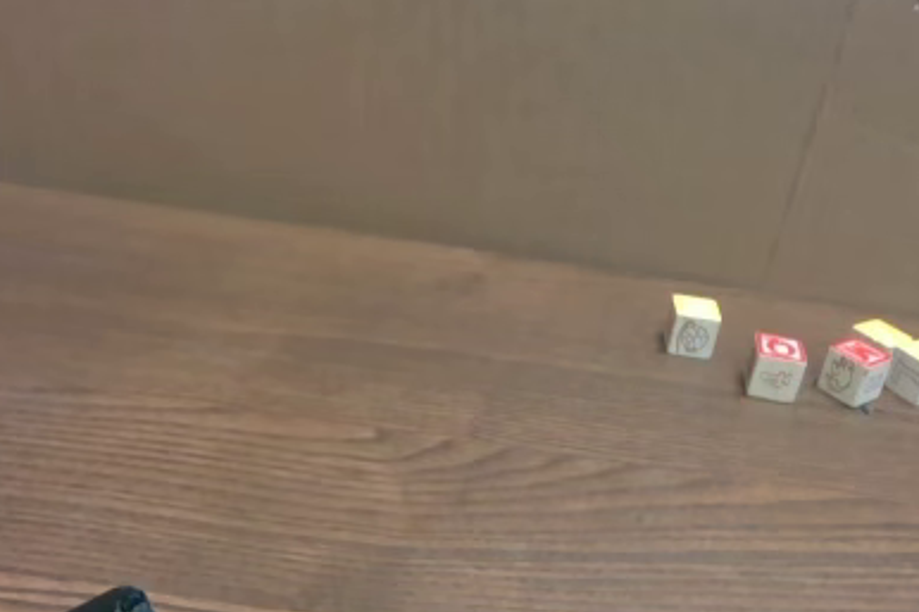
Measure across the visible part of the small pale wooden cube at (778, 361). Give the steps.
True size: about 3.9 cm
Endpoints: (771, 401), (783, 337)
Size in pixels = sqrt((783 - 771)^2 + (401 - 337)^2) = 65 px
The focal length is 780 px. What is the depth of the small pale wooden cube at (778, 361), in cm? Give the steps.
Distance from the camera = focal length * true size / size in pixels = 780 * 3.9 / 65 = 46.8 cm
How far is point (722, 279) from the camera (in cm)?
62.1
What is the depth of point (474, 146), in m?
0.579
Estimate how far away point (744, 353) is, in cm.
52.6
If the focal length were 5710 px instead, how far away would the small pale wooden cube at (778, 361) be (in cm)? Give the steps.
Distance from the camera = focal length * true size / size in pixels = 5710 * 3.9 / 65 = 342.6 cm
